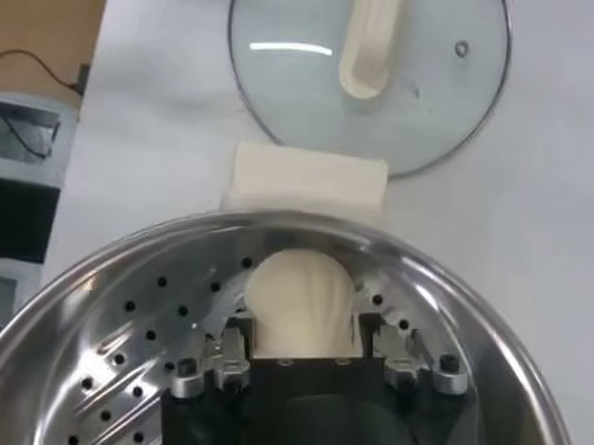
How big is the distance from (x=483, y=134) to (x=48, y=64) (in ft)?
3.944

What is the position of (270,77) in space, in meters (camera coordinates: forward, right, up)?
(0.391, -0.026, 0.141)

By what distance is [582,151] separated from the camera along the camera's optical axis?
0.394m

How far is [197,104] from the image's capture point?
0.393 metres

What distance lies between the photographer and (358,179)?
27.1cm

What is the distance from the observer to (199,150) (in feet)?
1.279

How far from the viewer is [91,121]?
1.285 ft

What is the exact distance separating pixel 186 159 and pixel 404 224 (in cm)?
22.0

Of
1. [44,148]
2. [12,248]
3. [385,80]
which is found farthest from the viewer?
[44,148]

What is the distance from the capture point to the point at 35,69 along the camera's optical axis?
1119 mm

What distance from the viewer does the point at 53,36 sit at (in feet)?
3.685

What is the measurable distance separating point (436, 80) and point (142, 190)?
0.306m

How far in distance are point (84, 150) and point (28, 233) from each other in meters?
0.566

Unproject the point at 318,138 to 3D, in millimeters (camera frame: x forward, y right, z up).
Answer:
(389, 21, 81)

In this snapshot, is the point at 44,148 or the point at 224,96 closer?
the point at 224,96

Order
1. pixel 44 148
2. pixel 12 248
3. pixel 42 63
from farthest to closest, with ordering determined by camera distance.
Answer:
pixel 42 63 > pixel 44 148 > pixel 12 248

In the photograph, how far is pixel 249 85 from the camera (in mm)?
391

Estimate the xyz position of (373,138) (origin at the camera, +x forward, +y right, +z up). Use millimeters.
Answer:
(389, 73, 81)

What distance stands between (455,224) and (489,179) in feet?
0.179

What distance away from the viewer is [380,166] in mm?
274

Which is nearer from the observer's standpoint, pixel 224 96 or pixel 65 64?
pixel 224 96

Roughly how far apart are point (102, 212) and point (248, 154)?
20.3cm
